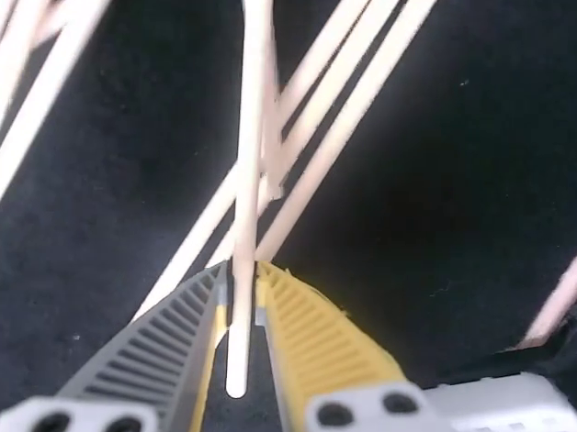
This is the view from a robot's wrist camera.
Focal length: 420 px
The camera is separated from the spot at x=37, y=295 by 5.9 in.
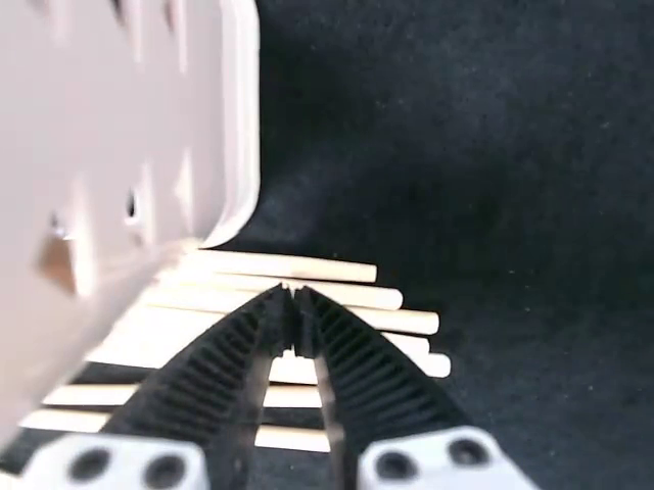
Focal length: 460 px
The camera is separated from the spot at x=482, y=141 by 4.5 in.
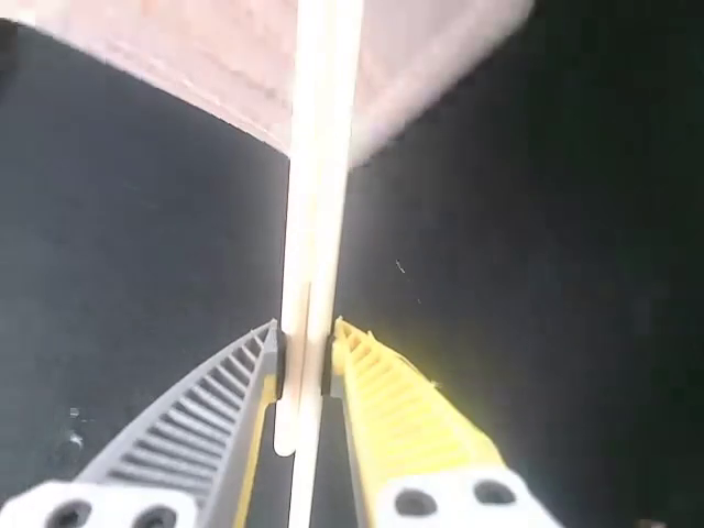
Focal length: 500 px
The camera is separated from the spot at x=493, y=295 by 9.1 in.
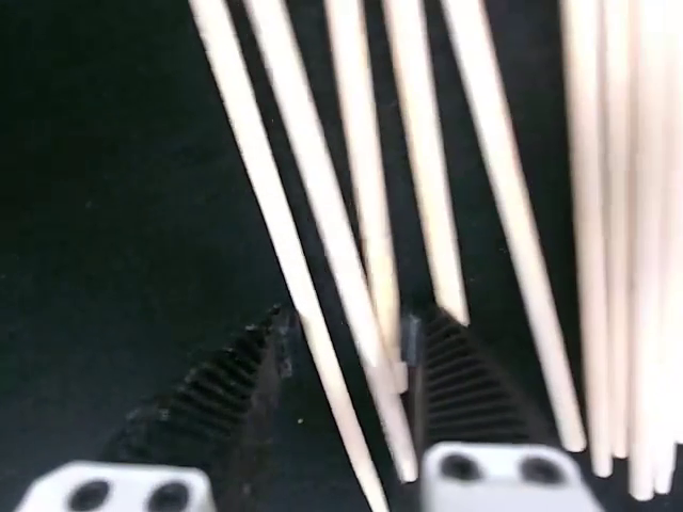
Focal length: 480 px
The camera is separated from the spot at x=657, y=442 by 5.4 in.
